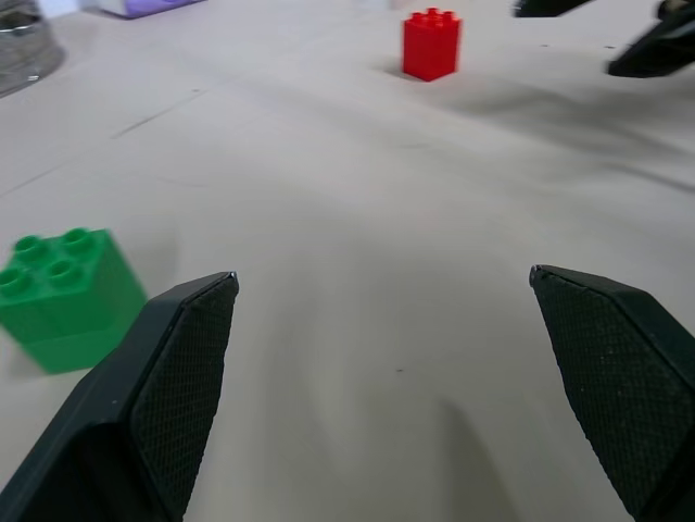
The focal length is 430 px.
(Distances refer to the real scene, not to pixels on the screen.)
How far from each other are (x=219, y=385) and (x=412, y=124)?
0.211 m

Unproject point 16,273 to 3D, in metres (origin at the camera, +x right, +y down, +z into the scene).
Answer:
(-0.103, 0.003, 0.130)

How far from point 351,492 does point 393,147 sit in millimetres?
180

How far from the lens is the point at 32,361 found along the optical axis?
0.155 m

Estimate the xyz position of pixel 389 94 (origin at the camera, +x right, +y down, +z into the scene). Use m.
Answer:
(0.028, -0.115, 0.291)

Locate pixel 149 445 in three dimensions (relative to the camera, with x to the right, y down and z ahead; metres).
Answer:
(-0.028, 0.026, 0.059)

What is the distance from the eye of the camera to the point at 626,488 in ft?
0.223

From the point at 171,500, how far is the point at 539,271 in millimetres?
88

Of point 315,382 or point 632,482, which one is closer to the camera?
point 632,482

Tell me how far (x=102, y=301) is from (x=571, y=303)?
0.134 m

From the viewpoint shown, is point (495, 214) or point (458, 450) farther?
point (495, 214)

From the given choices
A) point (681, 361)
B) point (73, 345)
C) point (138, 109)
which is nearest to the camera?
point (681, 361)

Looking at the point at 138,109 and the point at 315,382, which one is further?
the point at 138,109

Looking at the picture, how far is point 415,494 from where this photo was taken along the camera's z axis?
0.366 feet

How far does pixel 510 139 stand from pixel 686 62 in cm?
8.1

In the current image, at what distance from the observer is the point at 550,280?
0.310 feet

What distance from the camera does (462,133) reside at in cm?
24.6

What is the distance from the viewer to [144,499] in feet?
0.199

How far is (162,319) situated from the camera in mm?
70

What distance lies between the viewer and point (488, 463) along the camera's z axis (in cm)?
11.5

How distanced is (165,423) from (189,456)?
0.46 inches

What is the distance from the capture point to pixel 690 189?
0.199m

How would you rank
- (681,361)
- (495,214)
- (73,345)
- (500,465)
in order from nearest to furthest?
(681,361)
(500,465)
(73,345)
(495,214)
